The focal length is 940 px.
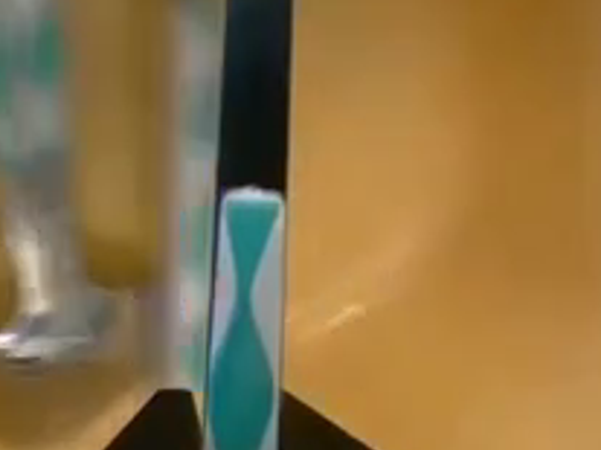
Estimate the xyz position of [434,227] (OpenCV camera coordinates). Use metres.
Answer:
(0.024, 0.001, 0.183)

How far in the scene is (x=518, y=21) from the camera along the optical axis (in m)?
0.163

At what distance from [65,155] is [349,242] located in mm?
62

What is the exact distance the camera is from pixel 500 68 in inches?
6.58

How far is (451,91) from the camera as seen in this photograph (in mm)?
172

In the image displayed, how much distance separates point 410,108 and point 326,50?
2.2 cm

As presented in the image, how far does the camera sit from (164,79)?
0.480 feet

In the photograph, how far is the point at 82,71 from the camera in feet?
0.457

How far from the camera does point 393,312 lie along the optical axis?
0.186 meters

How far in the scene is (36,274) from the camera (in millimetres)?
154

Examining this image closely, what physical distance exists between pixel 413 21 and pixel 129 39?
0.165ft

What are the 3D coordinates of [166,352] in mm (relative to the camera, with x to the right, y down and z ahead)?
(-26, 24, 174)

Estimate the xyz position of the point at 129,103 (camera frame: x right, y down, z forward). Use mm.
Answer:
(-27, -19, 146)

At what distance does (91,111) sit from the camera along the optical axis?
144 millimetres

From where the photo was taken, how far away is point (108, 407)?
0.178 meters

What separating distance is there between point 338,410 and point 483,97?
6.3cm
